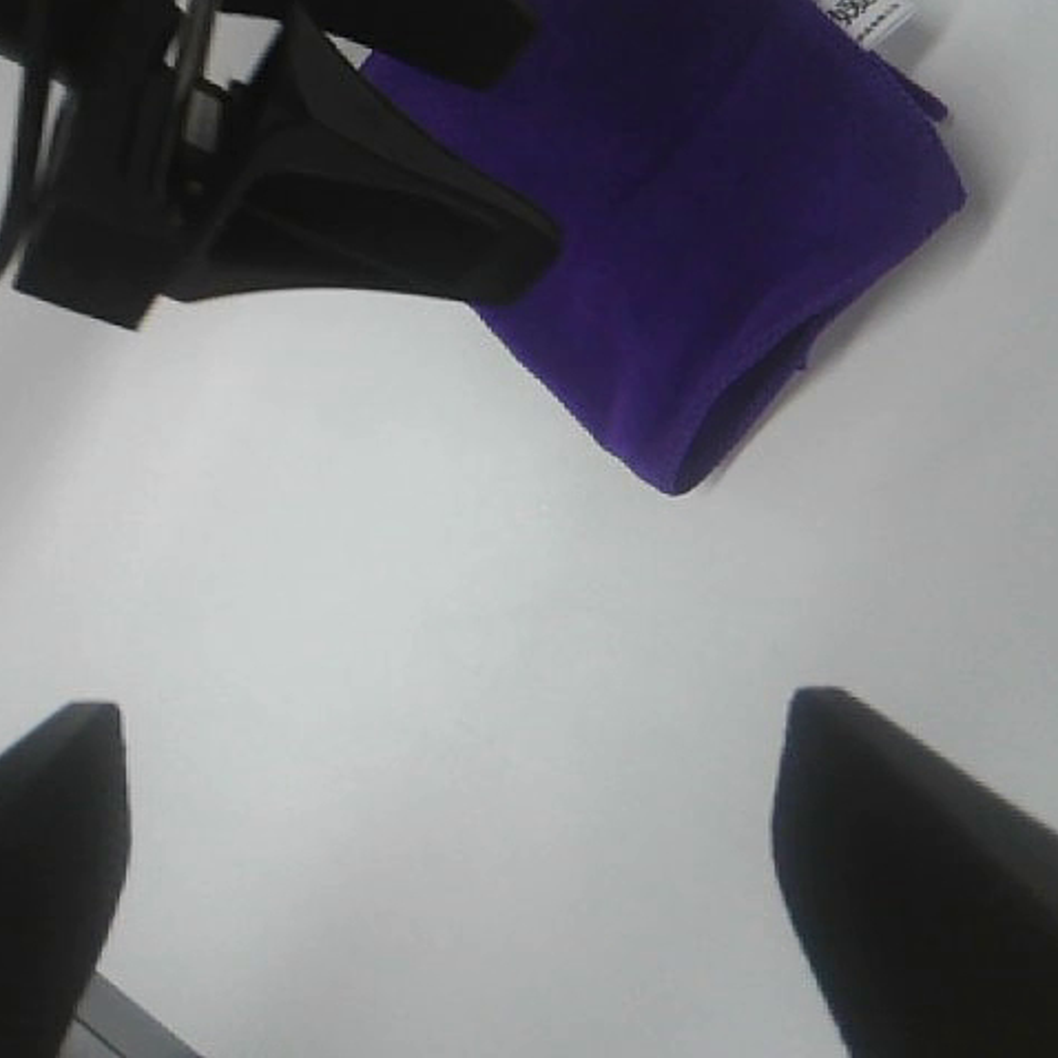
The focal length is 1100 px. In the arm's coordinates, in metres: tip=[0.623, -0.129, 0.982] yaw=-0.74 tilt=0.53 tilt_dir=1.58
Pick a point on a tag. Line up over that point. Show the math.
Tag: pixel (870, 27)
Going straight down, the gripper lands at: (717, 597)
Offset right in the image ~ 0.045 m
Offset up in the image ~ 0.174 m
Image right, in the arm's axes = (cos(yaw), sin(yaw)) = (cos(-0.74), sin(-0.74)) = (0.738, -0.674)
Image up, in the arm's axes = (-sin(yaw), cos(yaw)) = (0.674, 0.738)
Move = offset right * image right + offset up * image up = 0.045 * (0.738, -0.674) + 0.174 * (0.674, 0.738) = (0.150, 0.098) m
New position = tip + move = (0.623, -0.129) + (0.150, 0.098) = (0.773, -0.031) m
Distance to move = sqrt(0.150**2 + 0.098**2) = 0.179 m
Lined up before the move (within 0.02 m)? 0.179 >= 0.02, so no
